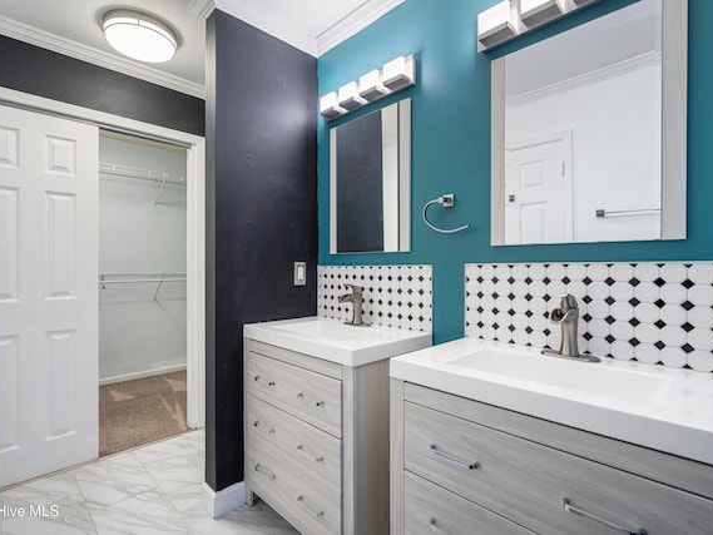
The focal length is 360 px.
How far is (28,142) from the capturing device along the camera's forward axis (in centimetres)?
198

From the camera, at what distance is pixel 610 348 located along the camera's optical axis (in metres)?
1.17

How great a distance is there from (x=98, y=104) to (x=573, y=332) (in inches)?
112

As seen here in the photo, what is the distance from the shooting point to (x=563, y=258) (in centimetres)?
127

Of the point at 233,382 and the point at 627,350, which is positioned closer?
the point at 627,350

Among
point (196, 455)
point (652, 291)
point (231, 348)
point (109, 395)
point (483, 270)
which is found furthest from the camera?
point (109, 395)

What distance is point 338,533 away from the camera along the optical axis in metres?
1.29

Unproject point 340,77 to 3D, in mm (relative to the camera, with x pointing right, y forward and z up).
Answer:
(-97, 2074, 1093)

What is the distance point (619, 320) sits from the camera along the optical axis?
115 centimetres

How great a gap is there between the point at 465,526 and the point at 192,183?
8.46 ft

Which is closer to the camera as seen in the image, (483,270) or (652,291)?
(652,291)

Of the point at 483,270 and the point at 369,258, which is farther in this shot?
the point at 369,258

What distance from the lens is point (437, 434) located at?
1037mm

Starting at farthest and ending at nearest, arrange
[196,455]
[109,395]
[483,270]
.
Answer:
[109,395] > [196,455] > [483,270]

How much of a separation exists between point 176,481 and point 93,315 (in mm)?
1117

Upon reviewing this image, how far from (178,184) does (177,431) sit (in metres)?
2.73

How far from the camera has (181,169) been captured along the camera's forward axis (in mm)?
4121

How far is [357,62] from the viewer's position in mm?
1972

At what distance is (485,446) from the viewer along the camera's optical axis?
0.93 meters

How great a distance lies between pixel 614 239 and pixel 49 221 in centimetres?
275

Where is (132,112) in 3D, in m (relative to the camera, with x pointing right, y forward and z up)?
(-1.51, 2.39, 1.04)

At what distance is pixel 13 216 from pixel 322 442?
209 centimetres

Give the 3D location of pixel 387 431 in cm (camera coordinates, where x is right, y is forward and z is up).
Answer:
(12, 140, -63)
